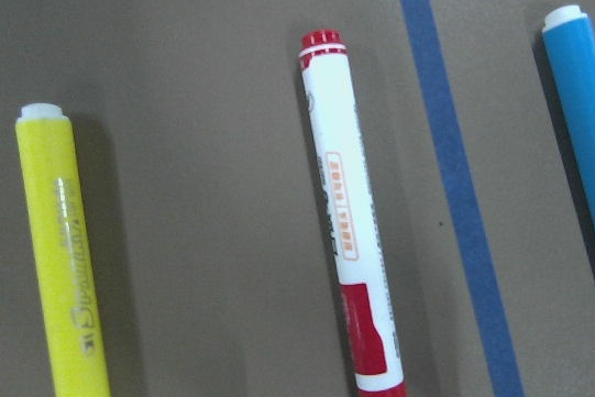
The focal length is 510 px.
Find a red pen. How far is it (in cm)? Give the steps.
Location: (349, 263)
Edge pixels: (331, 234), (376, 226)
Apparent size = √((376 - 331)² + (234 - 226)²) = 46 px
Real size ≈ 1.5 cm
Depth = focal length × real size / apparent size = 510 × 1.5 / 46 = 16.6 cm
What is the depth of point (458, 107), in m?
0.176
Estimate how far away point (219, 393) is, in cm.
16.8
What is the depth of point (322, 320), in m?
0.171
